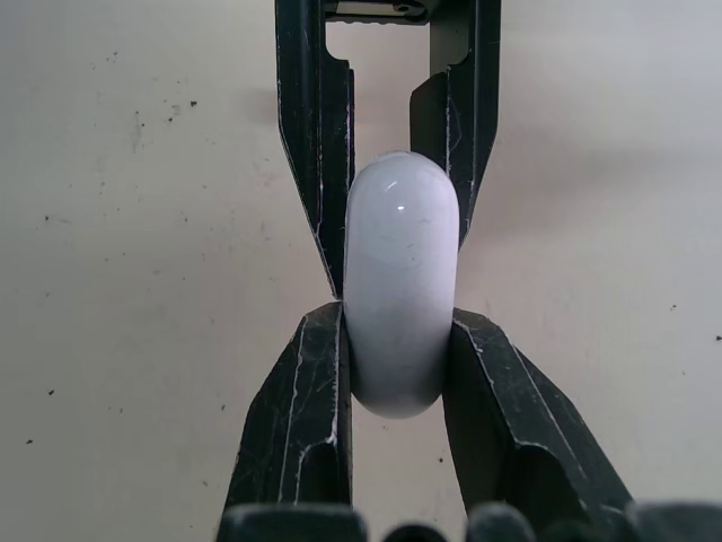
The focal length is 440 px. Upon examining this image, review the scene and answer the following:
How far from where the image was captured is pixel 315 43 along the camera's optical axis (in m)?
0.093

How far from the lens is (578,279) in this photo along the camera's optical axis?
15.5 centimetres

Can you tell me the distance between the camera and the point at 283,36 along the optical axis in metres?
0.092

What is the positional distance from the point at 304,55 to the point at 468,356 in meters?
0.069

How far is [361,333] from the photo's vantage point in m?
0.082

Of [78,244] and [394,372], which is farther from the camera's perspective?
[78,244]

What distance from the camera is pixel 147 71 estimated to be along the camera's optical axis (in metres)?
0.148

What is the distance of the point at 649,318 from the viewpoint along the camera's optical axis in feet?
0.515

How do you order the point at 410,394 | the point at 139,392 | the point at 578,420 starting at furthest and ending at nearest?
1. the point at 139,392
2. the point at 410,394
3. the point at 578,420

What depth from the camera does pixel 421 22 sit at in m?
0.115

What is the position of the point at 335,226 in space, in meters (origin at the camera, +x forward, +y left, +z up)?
(0.097, 0.006, 0.010)

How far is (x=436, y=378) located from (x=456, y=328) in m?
0.010

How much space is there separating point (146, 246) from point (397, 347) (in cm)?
9.6

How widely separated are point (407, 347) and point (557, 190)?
0.110 meters

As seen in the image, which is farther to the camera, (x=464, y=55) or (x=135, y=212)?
(x=135, y=212)

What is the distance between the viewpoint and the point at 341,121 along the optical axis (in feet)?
0.311

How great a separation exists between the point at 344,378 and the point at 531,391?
2.9cm

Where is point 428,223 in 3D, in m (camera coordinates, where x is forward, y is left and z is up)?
(0.077, -0.011, 0.009)

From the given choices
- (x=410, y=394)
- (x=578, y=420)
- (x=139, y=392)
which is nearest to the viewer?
(x=578, y=420)

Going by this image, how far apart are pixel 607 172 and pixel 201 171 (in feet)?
0.482

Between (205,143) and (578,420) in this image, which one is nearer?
(578,420)

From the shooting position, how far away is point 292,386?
6.8 cm

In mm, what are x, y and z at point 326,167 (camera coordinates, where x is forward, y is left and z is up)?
(95, 8, 23)
